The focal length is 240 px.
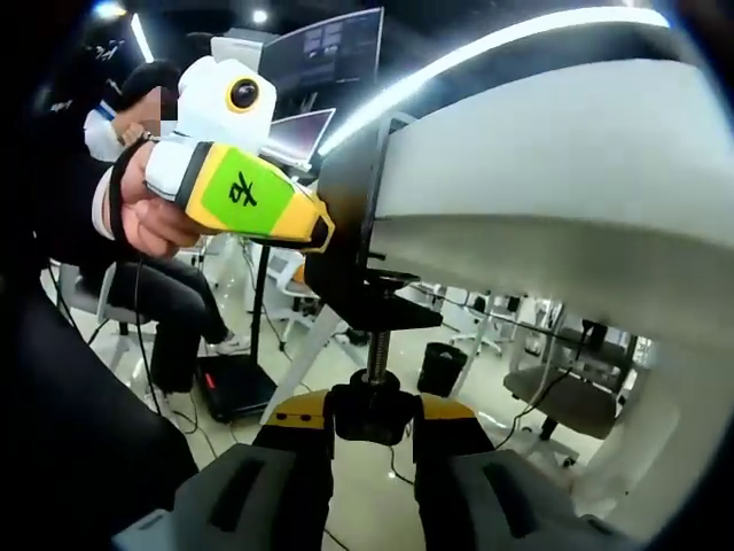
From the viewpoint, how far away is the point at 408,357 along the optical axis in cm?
182.3

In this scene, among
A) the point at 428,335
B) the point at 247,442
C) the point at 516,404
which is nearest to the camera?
the point at 247,442

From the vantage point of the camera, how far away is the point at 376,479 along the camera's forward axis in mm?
605

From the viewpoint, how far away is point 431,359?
1310mm

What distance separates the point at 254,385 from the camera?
0.847m

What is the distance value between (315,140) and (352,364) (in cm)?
129.5

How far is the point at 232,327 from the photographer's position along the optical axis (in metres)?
1.431

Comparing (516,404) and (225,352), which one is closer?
(225,352)

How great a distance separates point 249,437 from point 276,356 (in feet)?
2.288

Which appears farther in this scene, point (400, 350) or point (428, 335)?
point (428, 335)

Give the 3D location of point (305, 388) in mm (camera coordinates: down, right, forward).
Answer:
(553, -351, 1069)

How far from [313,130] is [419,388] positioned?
55.87 inches

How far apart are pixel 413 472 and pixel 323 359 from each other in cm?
93.5

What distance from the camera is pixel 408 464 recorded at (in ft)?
2.299

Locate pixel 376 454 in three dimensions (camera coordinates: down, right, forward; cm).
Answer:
(67.1, -0.1, 73.8)

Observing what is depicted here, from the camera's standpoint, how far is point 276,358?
49.99 inches

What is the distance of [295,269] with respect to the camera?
4.433 feet

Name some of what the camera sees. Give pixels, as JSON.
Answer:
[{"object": "threaded dark metal screw", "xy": [375, 357]}]
